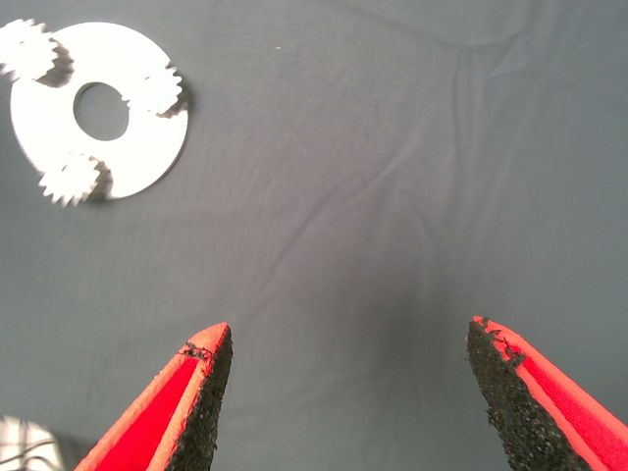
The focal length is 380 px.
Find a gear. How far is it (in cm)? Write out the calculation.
Position in the image: (75, 181)
Edges: (52, 195), (101, 162)
Apparent span = √((101 − 52)² + (195 − 162)²) = 59 px
True span ≈ 4.6 cm
Distance from the camera = focal length × true span ÷ apparent span = 380 × 4.6 ÷ 59 = 29.6 cm
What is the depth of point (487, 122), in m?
0.343
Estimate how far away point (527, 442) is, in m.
0.070
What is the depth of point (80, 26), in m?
0.304
